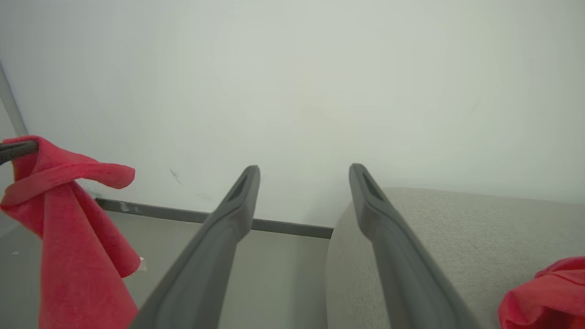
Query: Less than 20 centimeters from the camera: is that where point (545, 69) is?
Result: no
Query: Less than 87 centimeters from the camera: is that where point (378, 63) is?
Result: yes
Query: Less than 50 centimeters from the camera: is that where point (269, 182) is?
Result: no
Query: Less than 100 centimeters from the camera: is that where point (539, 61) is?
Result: yes
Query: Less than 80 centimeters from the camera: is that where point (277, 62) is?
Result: yes
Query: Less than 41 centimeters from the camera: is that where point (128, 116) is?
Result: no
